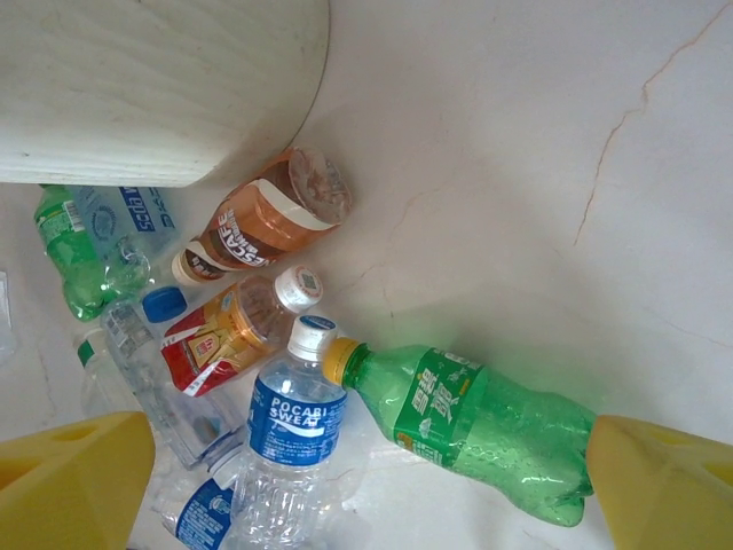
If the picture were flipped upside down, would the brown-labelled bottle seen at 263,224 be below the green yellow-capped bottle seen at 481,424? yes
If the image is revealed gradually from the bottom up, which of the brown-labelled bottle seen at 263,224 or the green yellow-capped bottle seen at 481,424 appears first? the green yellow-capped bottle
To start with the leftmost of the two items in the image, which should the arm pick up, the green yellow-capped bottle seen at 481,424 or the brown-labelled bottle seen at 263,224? the brown-labelled bottle
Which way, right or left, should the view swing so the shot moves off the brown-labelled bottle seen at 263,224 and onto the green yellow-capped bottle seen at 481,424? right
